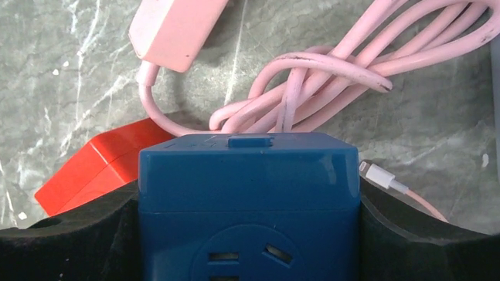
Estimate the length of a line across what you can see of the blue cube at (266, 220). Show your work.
Real span: about 5.8 cm
Endpoints: (139, 220), (358, 220)
Apparent span = 358 - 139 = 219 px
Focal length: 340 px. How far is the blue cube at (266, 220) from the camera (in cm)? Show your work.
Depth = focal length * real span / apparent span = 340 * 5.8 / 219 = 9.0 cm
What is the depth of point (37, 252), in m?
0.052
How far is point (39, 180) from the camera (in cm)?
25.2
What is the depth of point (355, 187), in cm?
9.0
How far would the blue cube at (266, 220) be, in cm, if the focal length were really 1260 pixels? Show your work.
Depth = focal length * real span / apparent span = 1260 * 5.8 / 219 = 33.4 cm
